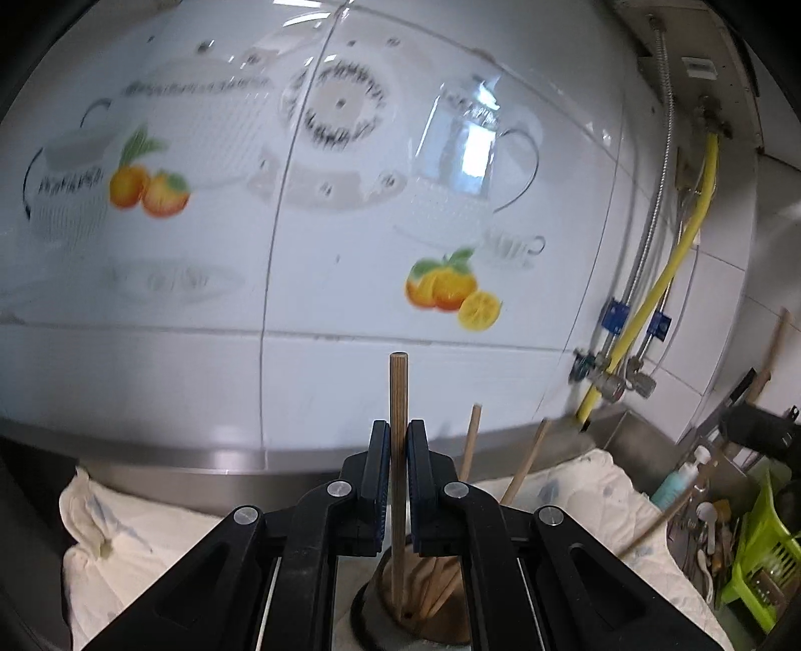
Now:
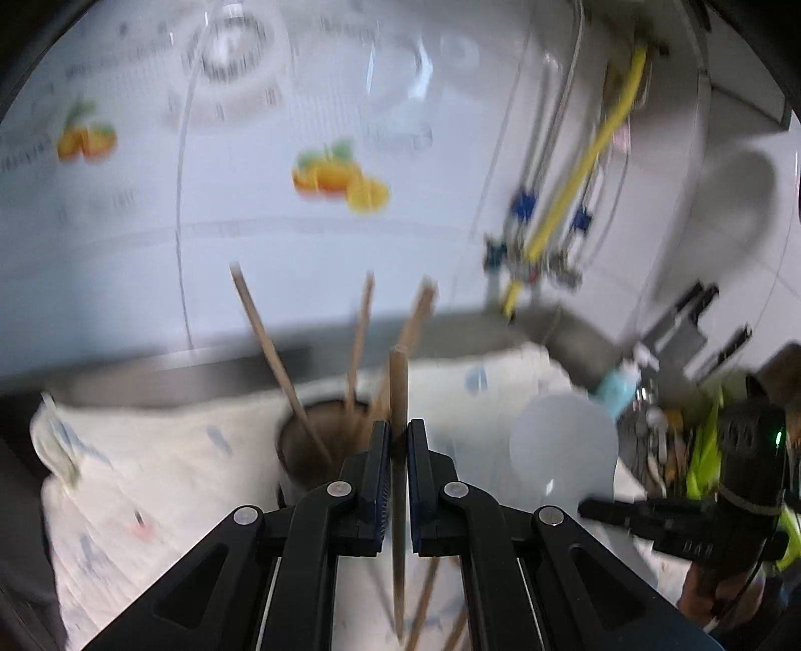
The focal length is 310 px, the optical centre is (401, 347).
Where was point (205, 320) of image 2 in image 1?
[285, 432]
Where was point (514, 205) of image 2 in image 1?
[603, 317]
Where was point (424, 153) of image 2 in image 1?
[536, 265]
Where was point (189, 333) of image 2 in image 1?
[263, 443]
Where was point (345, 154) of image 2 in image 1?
[463, 266]
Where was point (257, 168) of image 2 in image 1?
[367, 268]
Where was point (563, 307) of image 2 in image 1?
[631, 410]
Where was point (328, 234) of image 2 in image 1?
[434, 351]
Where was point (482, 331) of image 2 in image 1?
[559, 443]
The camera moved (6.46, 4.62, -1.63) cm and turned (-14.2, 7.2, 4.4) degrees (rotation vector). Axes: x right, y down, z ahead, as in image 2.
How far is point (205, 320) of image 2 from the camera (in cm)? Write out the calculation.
Match in image 1: (285, 432)
Lens distortion: too large to triangulate
Depth ≈ 26.0 cm
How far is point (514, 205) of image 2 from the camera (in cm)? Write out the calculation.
Match in image 1: (603, 317)
Lens distortion: too large to triangulate
Depth ≈ 37.3 cm
